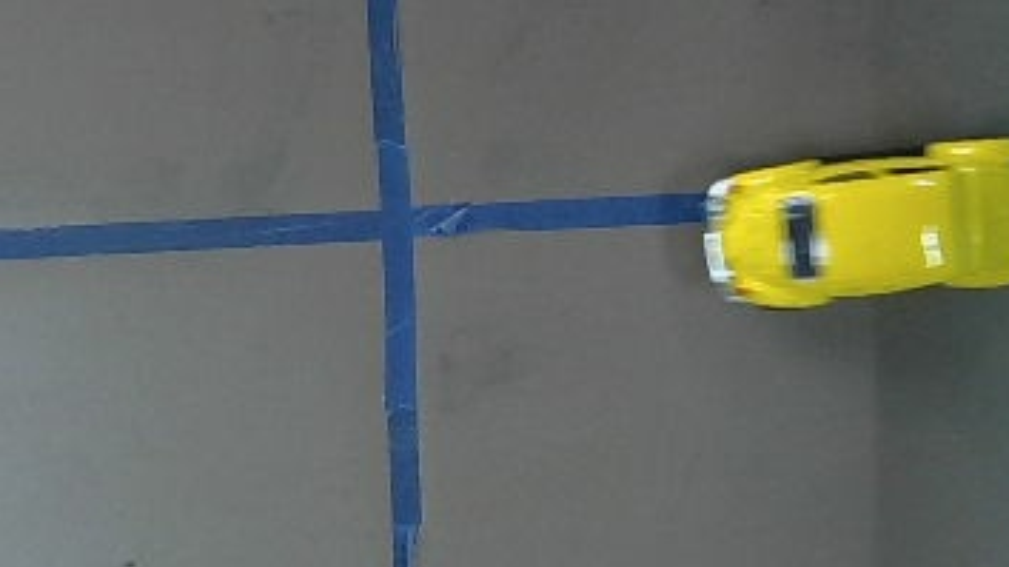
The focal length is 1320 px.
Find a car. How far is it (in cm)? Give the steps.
Location: (808, 235)
Edges: (869, 161), (883, 292)
Size in the image = sqrt((883 - 869)^2 + (292 - 161)^2) = 132 px
Actual size ≈ 4.1 cm
Depth = focal length * actual size / size in the image = 1320 * 4.1 / 132 = 41.0 cm
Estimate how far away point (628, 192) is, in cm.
43.7
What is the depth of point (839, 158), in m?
0.440
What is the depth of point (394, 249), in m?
0.435
